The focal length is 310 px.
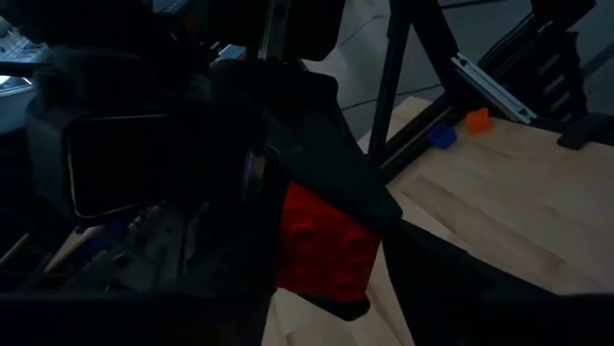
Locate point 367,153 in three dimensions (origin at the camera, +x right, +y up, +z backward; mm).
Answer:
(103, 39, -546)

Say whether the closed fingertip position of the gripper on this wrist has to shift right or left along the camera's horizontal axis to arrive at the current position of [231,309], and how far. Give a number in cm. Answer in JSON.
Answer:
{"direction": "left", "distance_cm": 2.4}

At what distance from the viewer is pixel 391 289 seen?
1.332 ft

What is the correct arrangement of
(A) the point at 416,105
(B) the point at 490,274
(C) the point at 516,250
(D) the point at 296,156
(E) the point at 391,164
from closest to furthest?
(B) the point at 490,274
(D) the point at 296,156
(C) the point at 516,250
(E) the point at 391,164
(A) the point at 416,105

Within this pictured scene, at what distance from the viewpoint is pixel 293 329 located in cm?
46.1

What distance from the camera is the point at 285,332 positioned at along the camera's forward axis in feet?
1.529

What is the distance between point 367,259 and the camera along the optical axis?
98 millimetres

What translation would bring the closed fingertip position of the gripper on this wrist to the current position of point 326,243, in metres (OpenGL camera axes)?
(-0.005, -0.002, 0.012)

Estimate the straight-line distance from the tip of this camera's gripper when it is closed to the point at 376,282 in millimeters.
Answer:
354

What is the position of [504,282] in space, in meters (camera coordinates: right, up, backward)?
(0.039, -0.021, -0.061)

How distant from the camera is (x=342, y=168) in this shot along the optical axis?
0.107 m

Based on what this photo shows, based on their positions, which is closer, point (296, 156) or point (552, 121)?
point (296, 156)

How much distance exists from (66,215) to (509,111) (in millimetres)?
548

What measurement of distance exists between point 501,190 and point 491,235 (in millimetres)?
72

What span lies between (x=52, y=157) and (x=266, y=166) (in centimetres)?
8.6

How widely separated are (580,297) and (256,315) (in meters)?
0.059

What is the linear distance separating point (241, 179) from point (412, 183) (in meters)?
0.420

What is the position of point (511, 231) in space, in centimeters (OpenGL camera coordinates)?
(23.8, -6.5, -36.2)

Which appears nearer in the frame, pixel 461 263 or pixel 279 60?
pixel 461 263

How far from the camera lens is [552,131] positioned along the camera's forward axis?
0.422 meters

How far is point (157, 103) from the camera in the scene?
142 millimetres

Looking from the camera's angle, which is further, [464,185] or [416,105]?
[416,105]

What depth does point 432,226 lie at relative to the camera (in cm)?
43.6

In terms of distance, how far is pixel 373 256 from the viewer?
9.9 centimetres

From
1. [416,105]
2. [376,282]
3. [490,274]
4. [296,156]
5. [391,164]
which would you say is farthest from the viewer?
[416,105]

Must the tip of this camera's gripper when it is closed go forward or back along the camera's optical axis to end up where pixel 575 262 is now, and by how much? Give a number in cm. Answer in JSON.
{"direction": "forward", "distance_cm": 19.3}

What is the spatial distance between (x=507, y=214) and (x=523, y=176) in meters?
0.064
